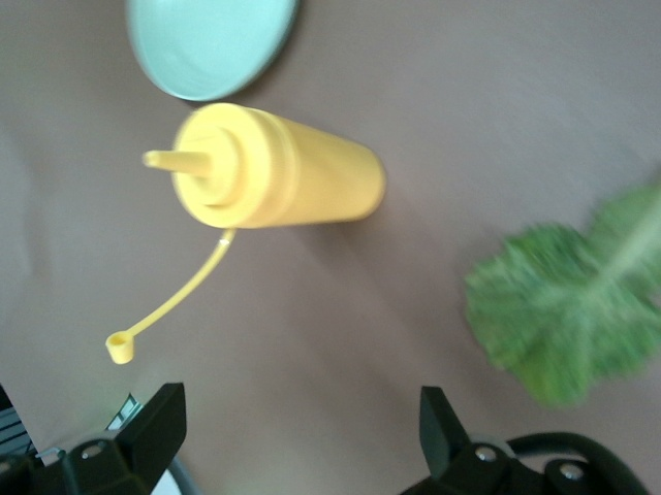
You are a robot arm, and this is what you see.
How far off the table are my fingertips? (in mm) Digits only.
180

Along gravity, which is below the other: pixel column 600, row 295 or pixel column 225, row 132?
pixel column 600, row 295

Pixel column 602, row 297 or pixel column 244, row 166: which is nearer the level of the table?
pixel column 602, row 297

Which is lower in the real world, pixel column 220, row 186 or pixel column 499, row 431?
pixel column 499, row 431

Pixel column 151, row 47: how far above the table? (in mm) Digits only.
17

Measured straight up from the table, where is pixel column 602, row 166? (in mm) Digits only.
0

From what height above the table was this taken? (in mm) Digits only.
315

